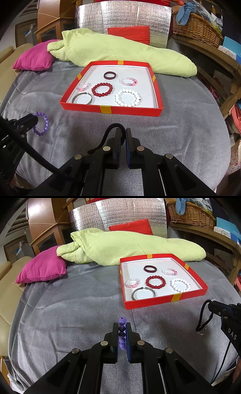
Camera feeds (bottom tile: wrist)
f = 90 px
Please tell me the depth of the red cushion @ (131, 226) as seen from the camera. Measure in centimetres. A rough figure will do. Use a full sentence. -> Along the camera's viewing axis, the red cushion @ (131, 226) is 68 cm out.
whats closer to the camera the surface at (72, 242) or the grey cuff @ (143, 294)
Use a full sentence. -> Looking at the surface at (72, 242) and the grey cuff @ (143, 294), what sits nearer the lens is the grey cuff @ (143, 294).
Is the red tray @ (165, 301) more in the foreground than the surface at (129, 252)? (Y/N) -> Y
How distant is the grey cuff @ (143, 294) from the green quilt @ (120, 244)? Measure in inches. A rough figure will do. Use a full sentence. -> The 3D distance between the green quilt @ (120, 244) and the grey cuff @ (143, 294) comes to 11 in.
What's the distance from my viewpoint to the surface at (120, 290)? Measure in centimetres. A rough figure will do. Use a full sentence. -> From where the picture was taken, the surface at (120, 290) is about 29 cm away.
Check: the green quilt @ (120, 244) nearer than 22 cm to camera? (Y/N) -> N
